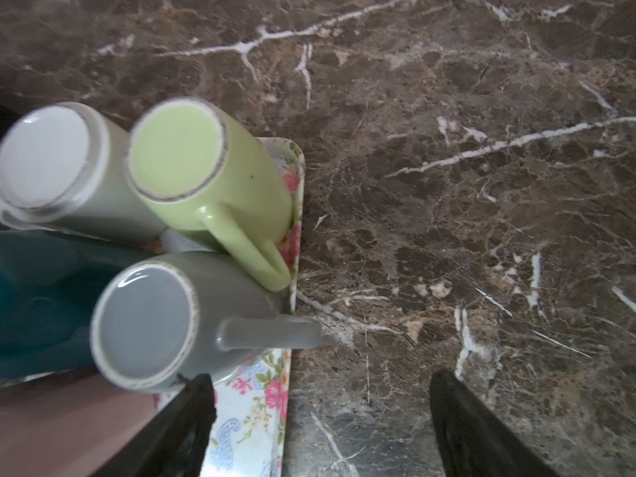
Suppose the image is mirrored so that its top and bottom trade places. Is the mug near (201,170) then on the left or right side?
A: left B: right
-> A
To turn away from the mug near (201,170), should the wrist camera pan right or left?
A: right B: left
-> A
